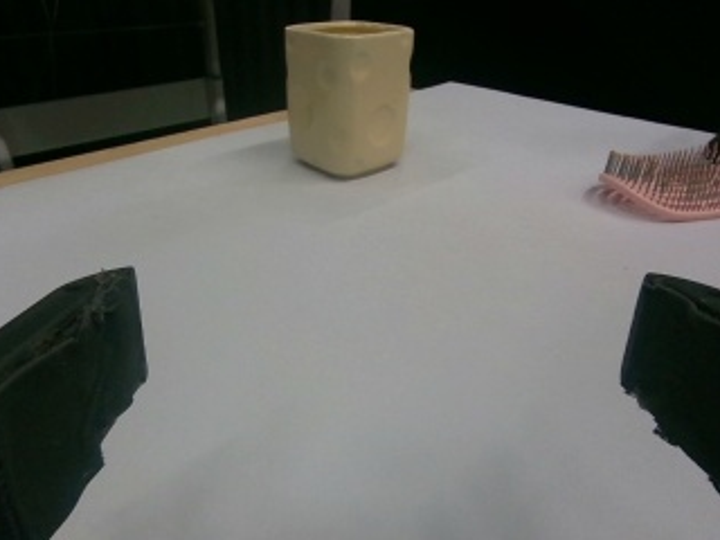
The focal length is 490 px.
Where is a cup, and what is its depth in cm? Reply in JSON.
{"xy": [345, 55], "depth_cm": 34.9}
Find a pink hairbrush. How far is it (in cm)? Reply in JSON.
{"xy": [689, 185], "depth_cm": 36.7}
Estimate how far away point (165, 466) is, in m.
0.175
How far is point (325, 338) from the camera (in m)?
0.237
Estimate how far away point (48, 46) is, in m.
1.498
